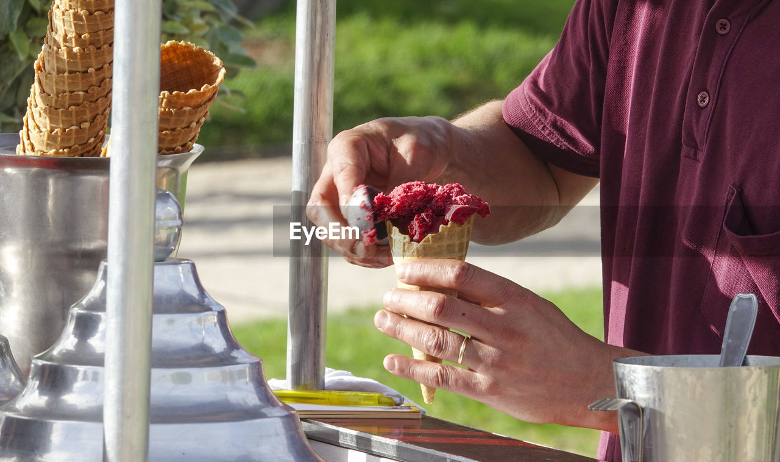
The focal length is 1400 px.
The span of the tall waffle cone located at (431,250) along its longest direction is 5.1 inches.
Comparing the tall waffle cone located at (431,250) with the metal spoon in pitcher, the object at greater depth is the tall waffle cone.
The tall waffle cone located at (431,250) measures 2.1 inches across.
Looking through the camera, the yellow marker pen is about 40.4 inches away.
